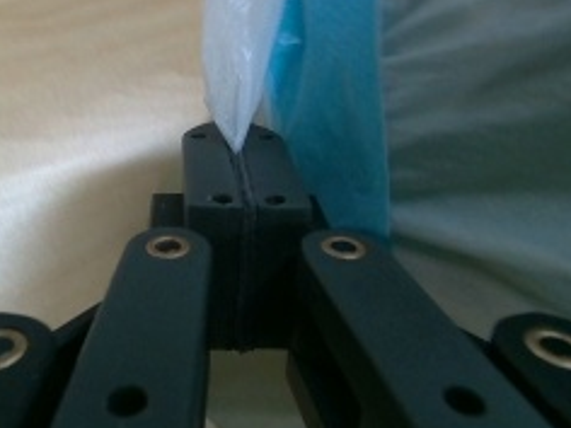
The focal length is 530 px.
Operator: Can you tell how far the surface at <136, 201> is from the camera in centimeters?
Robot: The camera sees the surface at <136, 201> at a depth of 21.4 centimetres.
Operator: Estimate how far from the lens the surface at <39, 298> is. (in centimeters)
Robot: In this image, the depth of the surface at <39, 298> is roughly 17.8 centimetres.
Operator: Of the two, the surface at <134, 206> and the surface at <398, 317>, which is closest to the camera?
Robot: In this photo, of the surface at <134, 206> and the surface at <398, 317>, the one closer to the camera is the surface at <398, 317>.
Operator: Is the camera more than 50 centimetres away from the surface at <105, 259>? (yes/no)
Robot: no
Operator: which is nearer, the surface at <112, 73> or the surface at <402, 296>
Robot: The surface at <112, 73> and the surface at <402, 296> differ in depth, and the closer of them is the surface at <402, 296>.
